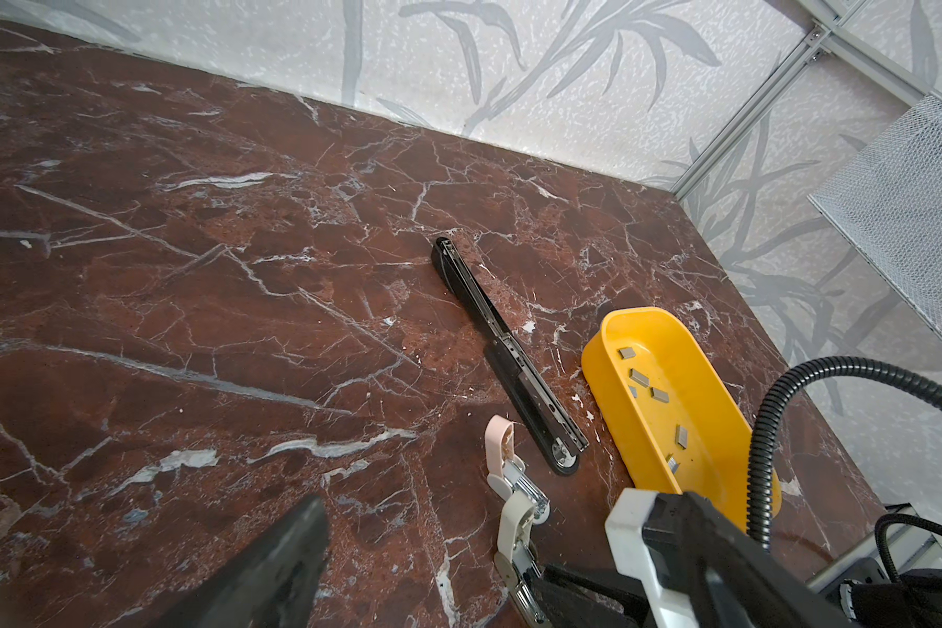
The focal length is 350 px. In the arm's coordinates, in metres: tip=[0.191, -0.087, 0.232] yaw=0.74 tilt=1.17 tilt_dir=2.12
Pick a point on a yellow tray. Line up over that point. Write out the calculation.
Yellow tray: pixel (636, 328)
Where the gripper would land: (370, 575)
Offset right in the picture ≈ 0.287 m
Offset up in the picture ≈ 0.259 m
Picture right, in the arm's axes = (cos(yaw), sin(yaw)) = (cos(0.74), sin(0.74)) = (0.738, 0.674)
Picture up, in the arm's axes = (-sin(yaw), cos(yaw)) = (-0.674, 0.738)
Move = offset right * picture right + offset up * picture up = 0.287 * (0.738, 0.674) + 0.259 * (-0.674, 0.738) = (0.037, 0.385) m
Goal = tip + move = (0.191, -0.087) + (0.037, 0.385) = (0.228, 0.298) m
Length of the move = sqrt(0.037^2 + 0.385^2) = 0.387 m
Lined up before the move (within 0.02 m)? 0.387 >= 0.02, so no
